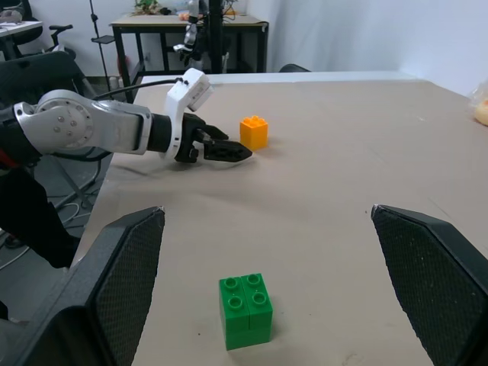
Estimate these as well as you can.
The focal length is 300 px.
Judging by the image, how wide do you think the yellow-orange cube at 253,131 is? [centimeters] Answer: Somewhere near 4.2 cm.
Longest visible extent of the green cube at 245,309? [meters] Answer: 0.047 m or so.
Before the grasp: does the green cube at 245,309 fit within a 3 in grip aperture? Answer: yes
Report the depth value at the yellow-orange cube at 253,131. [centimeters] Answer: The yellow-orange cube at 253,131 sits about 44.1 cm away.
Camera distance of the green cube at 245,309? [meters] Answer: Somewhere near 0.189 m.
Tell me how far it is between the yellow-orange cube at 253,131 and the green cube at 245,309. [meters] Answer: Just about 0.296 m.
